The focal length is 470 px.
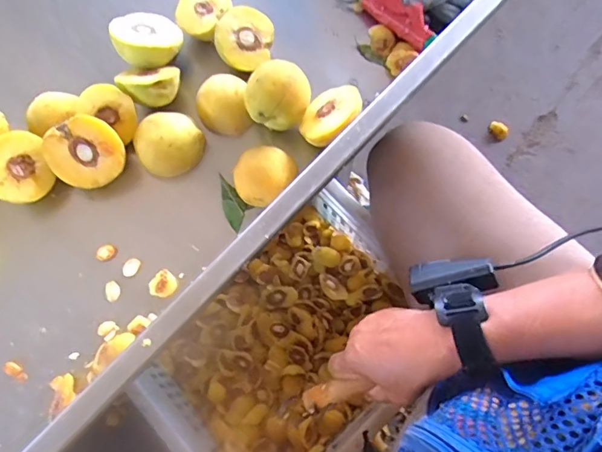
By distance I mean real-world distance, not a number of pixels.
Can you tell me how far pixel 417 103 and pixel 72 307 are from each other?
0.739 meters

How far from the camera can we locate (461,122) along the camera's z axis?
3.088 ft

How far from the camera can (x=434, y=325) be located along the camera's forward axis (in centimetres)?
34.9

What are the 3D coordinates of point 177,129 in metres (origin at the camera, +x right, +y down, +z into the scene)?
(-0.120, -0.094, 0.453)

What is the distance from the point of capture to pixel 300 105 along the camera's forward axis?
44.5 centimetres

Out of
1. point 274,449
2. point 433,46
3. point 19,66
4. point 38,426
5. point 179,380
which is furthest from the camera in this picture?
point 179,380

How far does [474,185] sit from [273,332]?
328 mm

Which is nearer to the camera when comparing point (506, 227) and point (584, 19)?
point (506, 227)

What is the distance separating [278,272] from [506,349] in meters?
0.388

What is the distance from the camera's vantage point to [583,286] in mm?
329

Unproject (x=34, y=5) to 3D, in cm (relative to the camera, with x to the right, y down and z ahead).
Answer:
(-29.8, -24.7, 52.1)

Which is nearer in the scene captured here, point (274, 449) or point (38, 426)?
point (38, 426)

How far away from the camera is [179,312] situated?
0.389 metres

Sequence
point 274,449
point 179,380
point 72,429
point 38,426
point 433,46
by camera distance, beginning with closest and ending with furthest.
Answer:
point 72,429 → point 38,426 → point 433,46 → point 274,449 → point 179,380

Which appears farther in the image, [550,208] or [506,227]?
[550,208]

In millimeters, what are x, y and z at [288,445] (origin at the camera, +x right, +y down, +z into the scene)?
(-15, 269, 572)

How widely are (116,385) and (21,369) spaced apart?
11.2 centimetres

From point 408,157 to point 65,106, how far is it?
13.51 inches

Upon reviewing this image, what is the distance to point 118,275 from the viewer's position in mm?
439

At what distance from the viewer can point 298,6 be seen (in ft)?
1.742

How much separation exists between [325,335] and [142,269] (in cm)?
27.2

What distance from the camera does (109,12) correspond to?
0.534 meters

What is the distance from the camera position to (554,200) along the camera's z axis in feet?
3.097
